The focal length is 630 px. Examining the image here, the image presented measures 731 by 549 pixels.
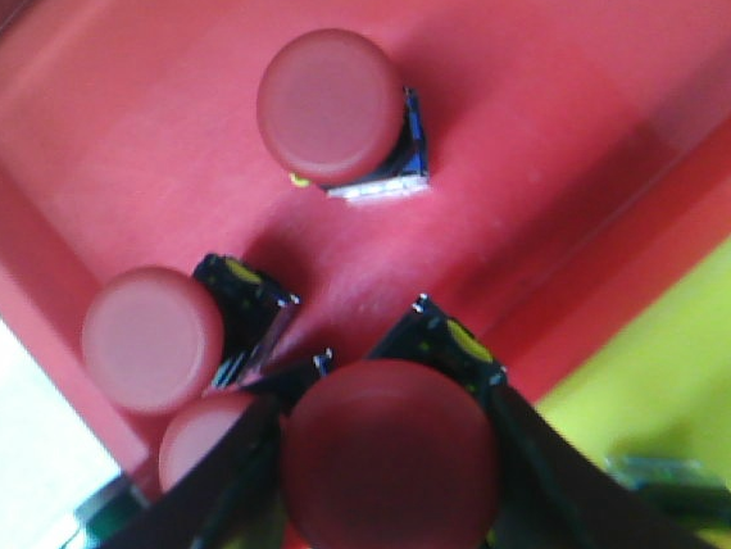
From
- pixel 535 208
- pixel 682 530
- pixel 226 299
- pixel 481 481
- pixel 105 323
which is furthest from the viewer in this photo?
pixel 535 208

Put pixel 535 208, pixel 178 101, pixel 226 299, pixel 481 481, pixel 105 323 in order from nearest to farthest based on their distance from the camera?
pixel 481 481, pixel 105 323, pixel 226 299, pixel 535 208, pixel 178 101

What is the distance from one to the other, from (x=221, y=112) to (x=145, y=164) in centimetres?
3.7

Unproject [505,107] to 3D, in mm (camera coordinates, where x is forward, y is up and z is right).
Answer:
(224, 60, 50)

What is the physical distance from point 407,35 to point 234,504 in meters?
0.193

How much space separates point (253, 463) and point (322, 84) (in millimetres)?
101

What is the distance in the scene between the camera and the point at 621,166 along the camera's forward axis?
0.715ft

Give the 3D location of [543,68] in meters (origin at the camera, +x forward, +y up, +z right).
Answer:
(0.222, 0.073, 0.063)

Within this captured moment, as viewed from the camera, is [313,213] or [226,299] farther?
[313,213]

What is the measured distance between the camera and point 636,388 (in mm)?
221

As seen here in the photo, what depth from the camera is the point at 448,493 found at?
0.316 ft

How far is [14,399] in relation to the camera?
26.3cm

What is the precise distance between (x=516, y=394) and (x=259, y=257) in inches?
5.92

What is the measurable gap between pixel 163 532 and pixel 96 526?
12.7 cm

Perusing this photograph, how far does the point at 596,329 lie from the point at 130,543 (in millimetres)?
156

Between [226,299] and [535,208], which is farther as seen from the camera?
[535,208]

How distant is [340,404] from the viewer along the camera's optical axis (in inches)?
3.98

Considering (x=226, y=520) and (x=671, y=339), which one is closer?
(x=226, y=520)

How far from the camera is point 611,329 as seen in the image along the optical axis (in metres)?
0.192

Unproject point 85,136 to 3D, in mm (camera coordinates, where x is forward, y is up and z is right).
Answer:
(253, 54, -110)

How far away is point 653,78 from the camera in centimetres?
21.6

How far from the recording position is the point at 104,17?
250 mm

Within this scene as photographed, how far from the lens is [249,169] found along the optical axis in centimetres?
24.1
